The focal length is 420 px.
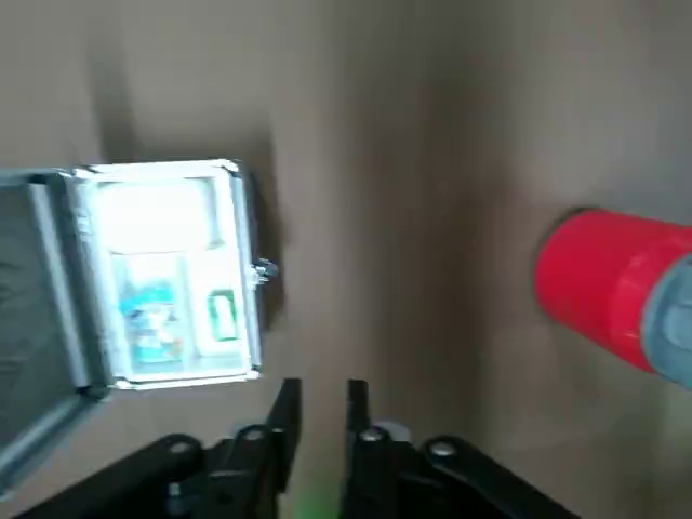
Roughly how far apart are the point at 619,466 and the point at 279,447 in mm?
865

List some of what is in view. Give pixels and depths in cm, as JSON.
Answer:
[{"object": "bin", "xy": [616, 293], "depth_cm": 47.3}]

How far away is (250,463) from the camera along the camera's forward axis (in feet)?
0.319

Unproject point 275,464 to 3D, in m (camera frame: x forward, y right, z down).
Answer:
(0.113, -0.020, 0.054)

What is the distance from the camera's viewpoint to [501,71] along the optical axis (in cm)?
55.4

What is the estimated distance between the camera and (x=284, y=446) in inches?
5.12

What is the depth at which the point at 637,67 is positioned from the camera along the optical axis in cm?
57.6

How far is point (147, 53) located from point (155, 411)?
484 millimetres

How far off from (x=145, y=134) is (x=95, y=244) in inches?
6.50

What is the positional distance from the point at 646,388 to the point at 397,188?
0.562m

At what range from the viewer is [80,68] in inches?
19.41

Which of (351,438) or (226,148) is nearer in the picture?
(351,438)

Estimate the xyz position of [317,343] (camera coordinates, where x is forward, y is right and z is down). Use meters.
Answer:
(0.617, -0.045, 0.114)

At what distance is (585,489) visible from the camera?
75.3cm

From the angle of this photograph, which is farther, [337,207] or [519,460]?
[519,460]

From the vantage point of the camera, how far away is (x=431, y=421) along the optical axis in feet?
2.219

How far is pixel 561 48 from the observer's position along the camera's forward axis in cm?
55.6

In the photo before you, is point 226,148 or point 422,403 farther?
point 422,403
